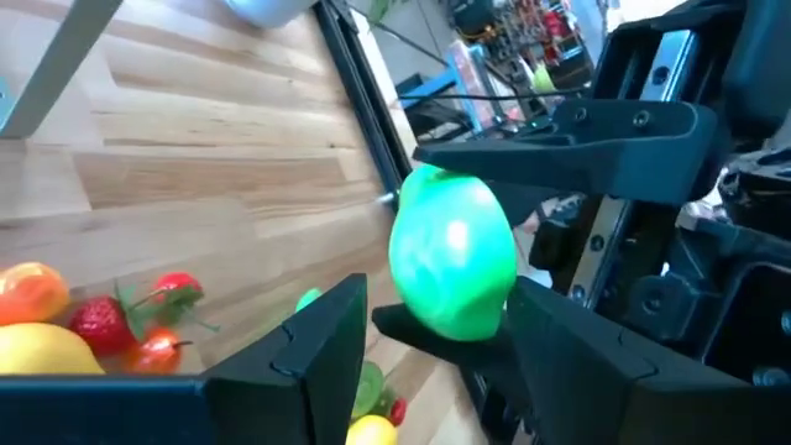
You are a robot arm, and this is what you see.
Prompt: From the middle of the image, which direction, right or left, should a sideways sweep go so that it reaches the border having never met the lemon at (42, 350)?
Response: right

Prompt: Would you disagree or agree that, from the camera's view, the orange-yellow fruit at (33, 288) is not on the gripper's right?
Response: agree

